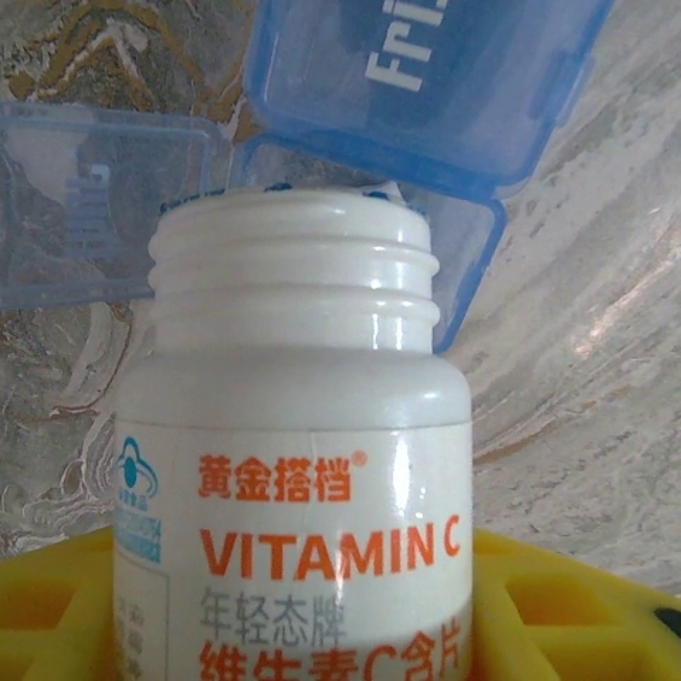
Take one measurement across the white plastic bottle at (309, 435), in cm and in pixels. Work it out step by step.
Physical span ≈ 4.2 cm
Edges: (117, 435), (470, 435)
Apparent span = 470 - 117 = 353 px
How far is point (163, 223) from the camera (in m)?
0.069
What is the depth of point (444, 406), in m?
0.063
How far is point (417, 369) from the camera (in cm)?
6.3
